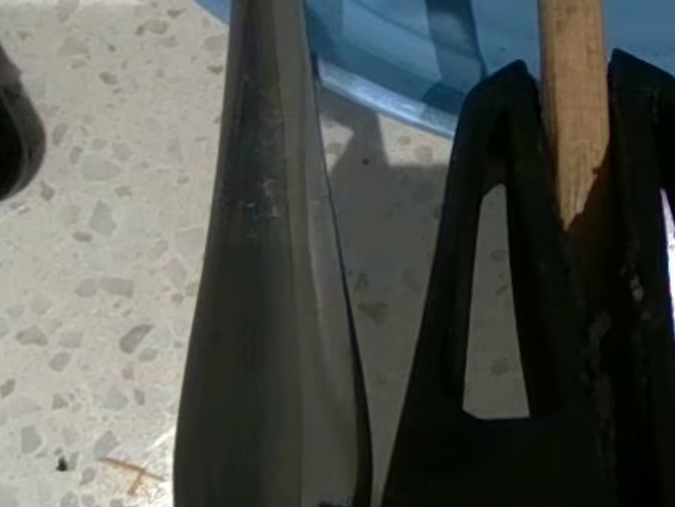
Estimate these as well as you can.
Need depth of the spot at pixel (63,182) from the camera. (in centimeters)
I'd say 16.3 centimeters.
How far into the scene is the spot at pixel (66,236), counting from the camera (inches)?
Its depth is about 6.4 inches.
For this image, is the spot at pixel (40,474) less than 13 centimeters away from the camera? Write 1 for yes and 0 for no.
0
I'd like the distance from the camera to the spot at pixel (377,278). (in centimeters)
It's about 16.1 centimeters away.
